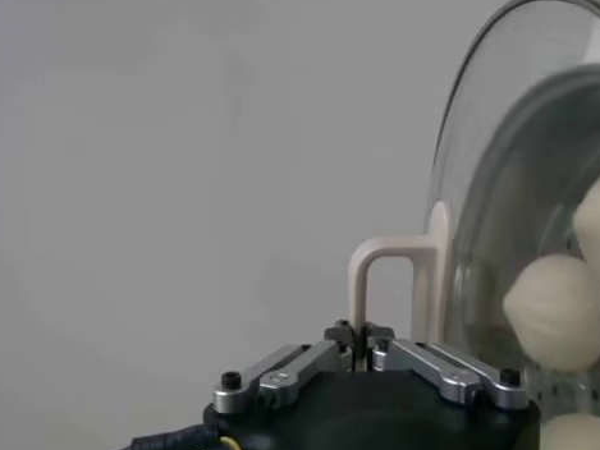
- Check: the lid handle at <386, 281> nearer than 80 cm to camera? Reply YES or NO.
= YES
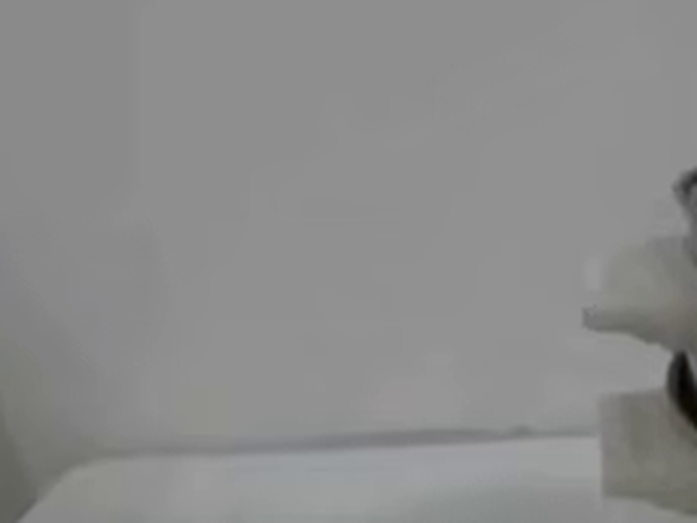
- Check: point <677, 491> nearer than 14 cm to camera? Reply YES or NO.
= NO
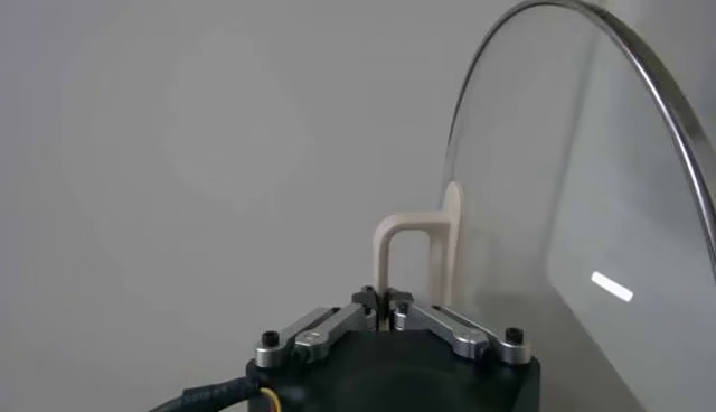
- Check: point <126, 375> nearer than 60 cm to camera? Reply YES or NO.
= NO
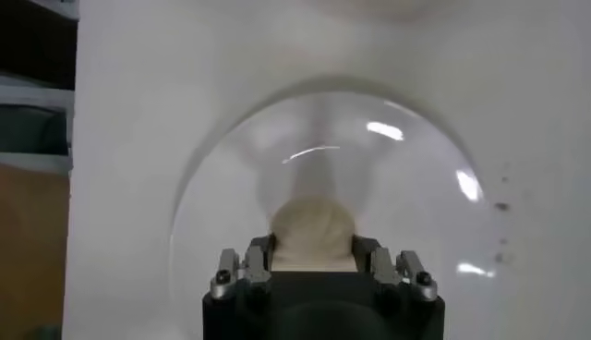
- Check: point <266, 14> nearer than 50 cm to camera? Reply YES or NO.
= YES
